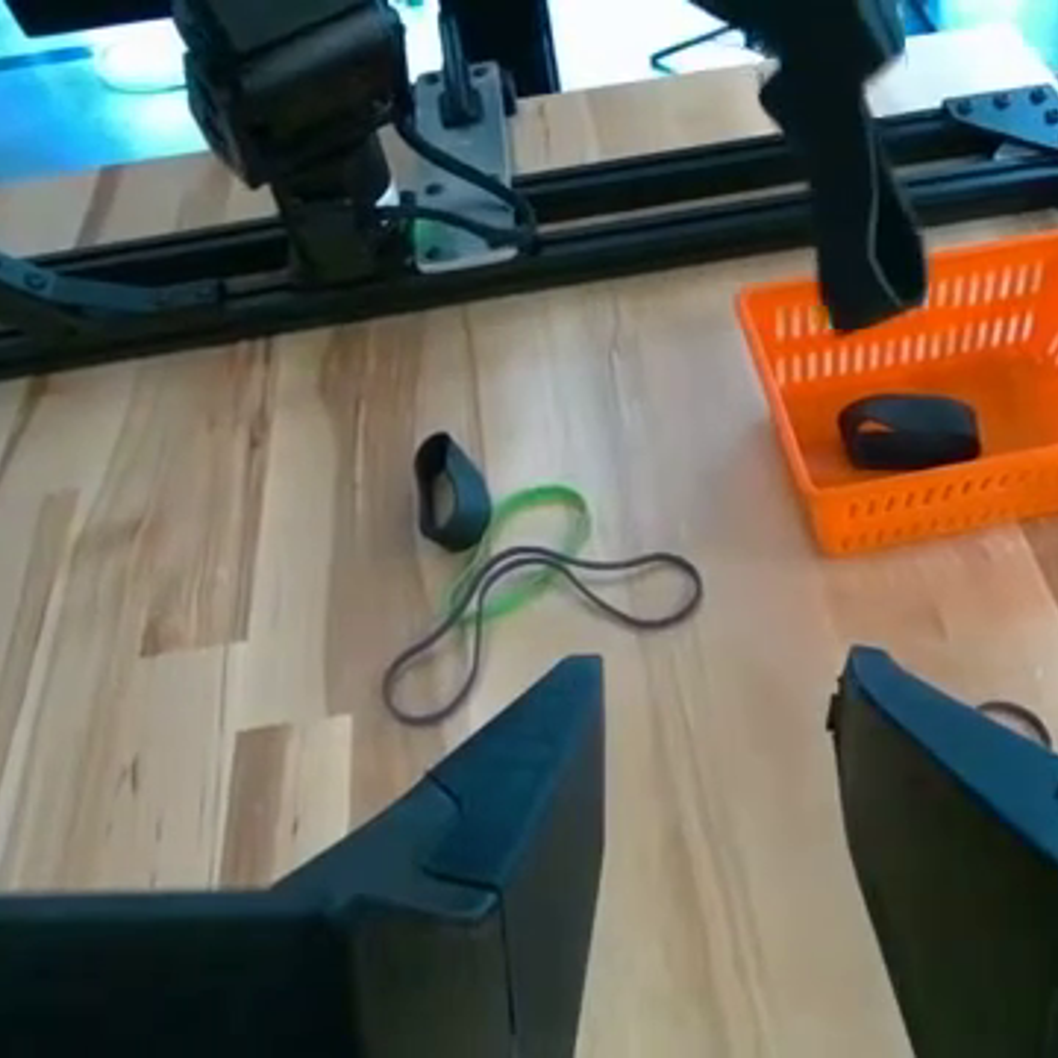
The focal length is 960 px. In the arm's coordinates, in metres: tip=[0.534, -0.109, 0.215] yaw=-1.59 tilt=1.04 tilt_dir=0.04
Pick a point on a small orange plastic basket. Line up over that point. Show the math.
Small orange plastic basket: at (983, 386)
Going straight down, the gripper lands at: (744, 1056)
Error right in the image ≈ 0.119 m
Error up in the image ≈ 0.258 m
Image right, in the arm's axes = (cos(yaw), sin(yaw)) = (cos(-1.59), sin(-1.59)) = (-0.019, -1.000)
Image up, in the arm's axes = (-sin(yaw), cos(yaw)) = (1.000, -0.019)
Move = error right * image right + error up * image up = 0.119 * (-0.019, -1.000) + 0.258 * (1.000, -0.019) = (0.256, -0.124) m
Goal = tip + move = (0.534, -0.109) + (0.256, -0.124) = (0.790, -0.233) m
Length of the move = sqrt(0.256^2 + (-0.124)^2) = 0.284 m
Lined up already (within 0.02 m)? 0.284 >= 0.02, so no
